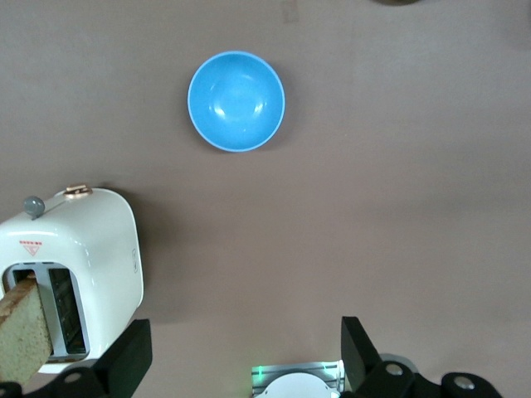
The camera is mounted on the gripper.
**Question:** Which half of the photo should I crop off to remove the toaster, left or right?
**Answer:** left

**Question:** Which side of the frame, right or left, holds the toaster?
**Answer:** left

